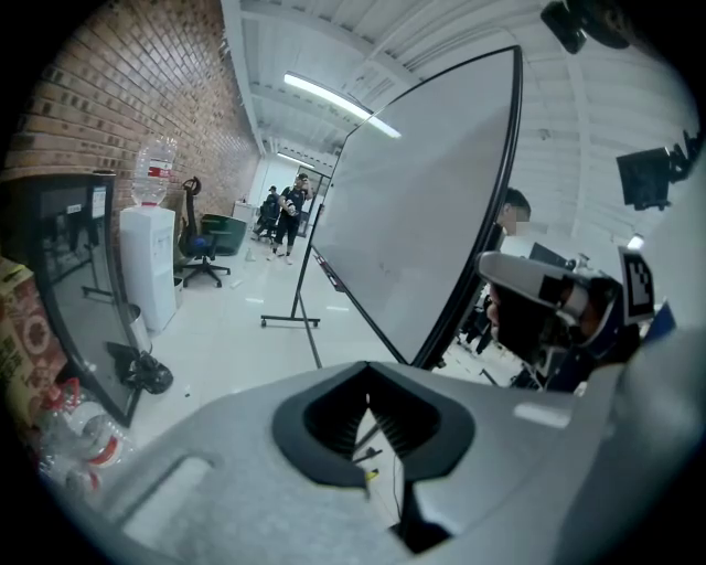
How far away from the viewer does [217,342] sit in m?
0.948

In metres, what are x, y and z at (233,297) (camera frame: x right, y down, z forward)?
(-1.233, 0.165, 1.454)

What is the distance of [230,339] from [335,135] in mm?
3804

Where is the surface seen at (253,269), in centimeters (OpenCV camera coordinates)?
(-146.7, -16.1, 216.0)

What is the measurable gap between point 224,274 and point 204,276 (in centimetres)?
24.9

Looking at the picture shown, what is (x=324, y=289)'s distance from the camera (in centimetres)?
243.0

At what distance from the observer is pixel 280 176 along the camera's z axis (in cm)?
410.0

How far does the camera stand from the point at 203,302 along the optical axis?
1.191 meters

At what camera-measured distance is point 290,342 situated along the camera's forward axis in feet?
4.157

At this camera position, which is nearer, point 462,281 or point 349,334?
point 462,281

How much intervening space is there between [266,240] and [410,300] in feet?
14.338

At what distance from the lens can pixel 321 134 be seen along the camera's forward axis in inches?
109.36

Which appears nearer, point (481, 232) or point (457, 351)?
point (481, 232)

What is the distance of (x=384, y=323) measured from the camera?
16.84 inches

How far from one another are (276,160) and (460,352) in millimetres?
6079

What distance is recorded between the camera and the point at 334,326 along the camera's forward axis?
5.585ft

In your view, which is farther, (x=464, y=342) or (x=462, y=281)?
(x=464, y=342)

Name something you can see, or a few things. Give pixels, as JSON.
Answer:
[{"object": "board", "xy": [408, 211]}]
